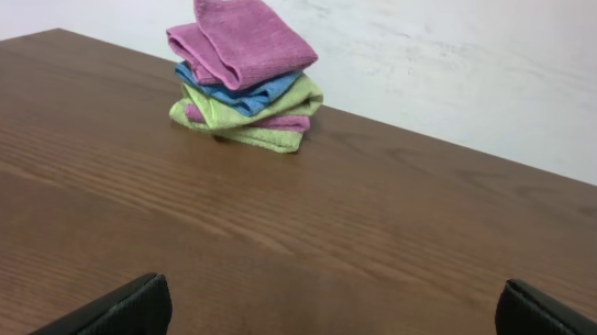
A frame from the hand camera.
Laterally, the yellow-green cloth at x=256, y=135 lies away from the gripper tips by 95mm to the left.
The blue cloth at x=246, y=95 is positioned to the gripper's left.
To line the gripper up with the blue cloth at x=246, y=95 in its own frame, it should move 100mm to the left and 35mm down.
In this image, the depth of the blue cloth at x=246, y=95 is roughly 419mm.
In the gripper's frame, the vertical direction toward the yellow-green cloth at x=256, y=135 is down.
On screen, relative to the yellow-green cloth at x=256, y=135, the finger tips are lower.
